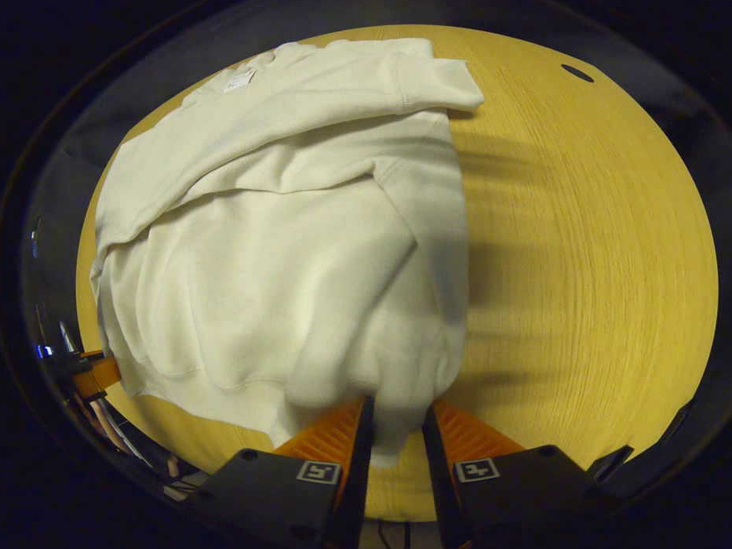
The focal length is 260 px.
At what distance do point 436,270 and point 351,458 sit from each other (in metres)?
0.107

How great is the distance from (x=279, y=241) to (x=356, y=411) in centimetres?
11.5

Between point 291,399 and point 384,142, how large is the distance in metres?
0.184

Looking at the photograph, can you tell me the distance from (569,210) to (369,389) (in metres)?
0.186

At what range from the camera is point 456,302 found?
4.78 inches

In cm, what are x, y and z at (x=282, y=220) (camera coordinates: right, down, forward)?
(-5.1, -3.7, 14.4)

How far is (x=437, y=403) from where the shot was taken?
11.7 cm

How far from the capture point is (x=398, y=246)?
0.128m

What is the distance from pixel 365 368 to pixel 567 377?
13.5cm

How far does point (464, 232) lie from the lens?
127 mm

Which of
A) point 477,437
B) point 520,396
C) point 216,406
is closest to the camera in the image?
point 477,437

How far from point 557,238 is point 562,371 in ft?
0.332

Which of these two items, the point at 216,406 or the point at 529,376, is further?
the point at 216,406

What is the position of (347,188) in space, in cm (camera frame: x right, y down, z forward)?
(-1.2, -5.8, 14.2)

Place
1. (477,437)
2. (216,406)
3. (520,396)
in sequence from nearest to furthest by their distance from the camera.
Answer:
(477,437), (520,396), (216,406)

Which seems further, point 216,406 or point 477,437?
point 216,406

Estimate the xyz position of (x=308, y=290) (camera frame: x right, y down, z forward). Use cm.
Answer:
(-3.2, 1.0, 13.7)

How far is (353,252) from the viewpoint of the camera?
0.429ft

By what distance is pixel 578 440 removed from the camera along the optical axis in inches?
3.92

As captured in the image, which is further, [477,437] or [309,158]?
[309,158]

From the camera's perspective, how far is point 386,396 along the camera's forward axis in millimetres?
119

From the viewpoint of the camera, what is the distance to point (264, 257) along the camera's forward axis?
0.141 meters

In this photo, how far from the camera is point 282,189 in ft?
0.482
